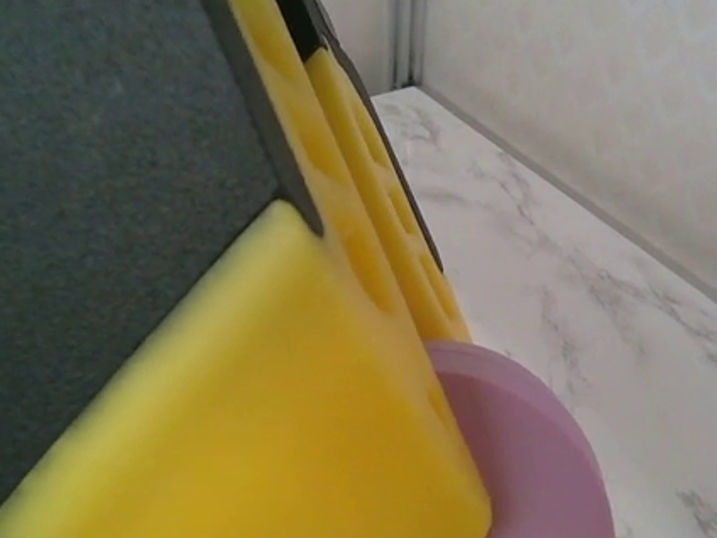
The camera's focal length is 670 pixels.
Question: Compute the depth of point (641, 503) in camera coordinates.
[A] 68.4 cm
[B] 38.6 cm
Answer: B

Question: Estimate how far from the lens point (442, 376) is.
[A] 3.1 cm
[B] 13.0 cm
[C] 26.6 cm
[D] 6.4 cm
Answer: D

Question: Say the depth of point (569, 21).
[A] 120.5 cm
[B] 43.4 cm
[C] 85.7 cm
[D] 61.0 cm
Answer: D

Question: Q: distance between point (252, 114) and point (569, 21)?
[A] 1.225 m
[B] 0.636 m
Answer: B

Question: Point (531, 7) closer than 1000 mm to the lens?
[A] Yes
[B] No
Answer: A

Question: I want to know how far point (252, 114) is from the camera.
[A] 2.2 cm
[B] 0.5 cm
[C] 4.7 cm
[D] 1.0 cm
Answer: C

